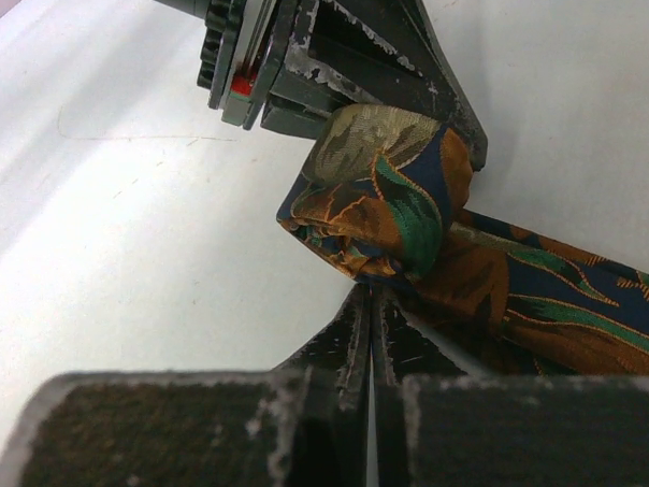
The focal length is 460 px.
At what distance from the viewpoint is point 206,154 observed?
0.244 metres

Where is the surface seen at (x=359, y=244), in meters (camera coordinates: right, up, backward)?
(0.009, 0.000, -0.121)

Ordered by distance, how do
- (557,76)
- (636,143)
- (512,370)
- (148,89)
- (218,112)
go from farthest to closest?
(148,89), (218,112), (557,76), (636,143), (512,370)

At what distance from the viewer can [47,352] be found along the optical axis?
203 mm

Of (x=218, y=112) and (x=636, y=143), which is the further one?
(x=218, y=112)

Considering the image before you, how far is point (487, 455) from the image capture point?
2.9 centimetres

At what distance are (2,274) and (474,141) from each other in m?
0.237

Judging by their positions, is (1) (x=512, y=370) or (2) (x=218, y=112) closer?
(1) (x=512, y=370)

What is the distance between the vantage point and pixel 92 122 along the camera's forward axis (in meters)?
0.308

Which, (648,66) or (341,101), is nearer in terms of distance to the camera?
(341,101)

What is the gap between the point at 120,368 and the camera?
184 mm

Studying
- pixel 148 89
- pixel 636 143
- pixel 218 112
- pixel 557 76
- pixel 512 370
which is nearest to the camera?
pixel 512 370

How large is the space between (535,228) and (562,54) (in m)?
0.095

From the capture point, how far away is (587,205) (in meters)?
0.148

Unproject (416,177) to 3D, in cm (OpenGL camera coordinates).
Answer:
(2.4, 1.7, -11.9)

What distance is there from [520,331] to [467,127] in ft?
0.246

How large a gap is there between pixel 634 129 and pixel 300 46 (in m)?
0.124

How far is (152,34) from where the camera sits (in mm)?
356

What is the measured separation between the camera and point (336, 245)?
5.05 inches

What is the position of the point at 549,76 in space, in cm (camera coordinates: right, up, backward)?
(9.6, 7.1, -18.8)

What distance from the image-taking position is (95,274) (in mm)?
221

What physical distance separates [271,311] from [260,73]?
0.083m

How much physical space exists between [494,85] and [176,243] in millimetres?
157
